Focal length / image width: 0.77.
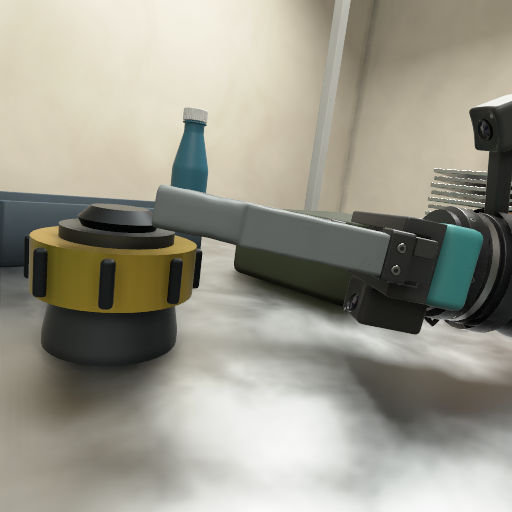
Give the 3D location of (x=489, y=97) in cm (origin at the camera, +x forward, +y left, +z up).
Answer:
(207.3, -120.8, 82.0)

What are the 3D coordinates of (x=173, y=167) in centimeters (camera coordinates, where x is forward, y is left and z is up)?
(56.6, 11.7, 12.5)

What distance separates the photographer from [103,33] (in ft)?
4.781

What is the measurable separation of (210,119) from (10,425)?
186.0cm

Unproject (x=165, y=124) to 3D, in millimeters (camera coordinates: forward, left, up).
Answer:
(1706, 385, 560)

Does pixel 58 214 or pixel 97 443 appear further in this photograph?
pixel 58 214

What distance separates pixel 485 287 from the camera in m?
0.199

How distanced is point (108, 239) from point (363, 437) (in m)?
0.135

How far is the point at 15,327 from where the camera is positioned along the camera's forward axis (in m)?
0.212

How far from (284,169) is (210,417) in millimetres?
2201

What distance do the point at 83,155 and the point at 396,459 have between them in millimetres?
1591

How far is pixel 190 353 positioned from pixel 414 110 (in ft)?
8.262

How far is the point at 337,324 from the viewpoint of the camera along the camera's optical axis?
0.284 m

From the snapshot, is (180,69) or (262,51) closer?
(180,69)

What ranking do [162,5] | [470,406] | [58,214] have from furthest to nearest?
[162,5] → [58,214] → [470,406]

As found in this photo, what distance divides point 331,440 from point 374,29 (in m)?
2.881

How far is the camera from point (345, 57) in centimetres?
243.6

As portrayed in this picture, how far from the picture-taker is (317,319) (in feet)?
0.950

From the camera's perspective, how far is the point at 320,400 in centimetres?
17.9

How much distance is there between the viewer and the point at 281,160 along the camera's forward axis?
7.366 ft

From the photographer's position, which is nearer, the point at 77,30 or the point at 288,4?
the point at 77,30

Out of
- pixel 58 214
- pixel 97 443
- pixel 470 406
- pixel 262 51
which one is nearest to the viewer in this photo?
pixel 97 443

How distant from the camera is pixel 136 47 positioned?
5.087ft
